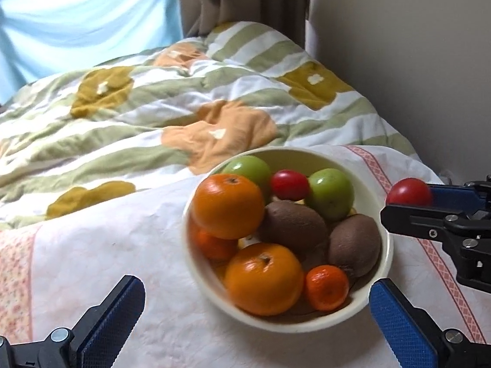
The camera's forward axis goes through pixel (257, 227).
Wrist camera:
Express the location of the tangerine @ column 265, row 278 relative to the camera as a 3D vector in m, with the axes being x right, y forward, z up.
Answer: (0.005, 0.184, -0.054)
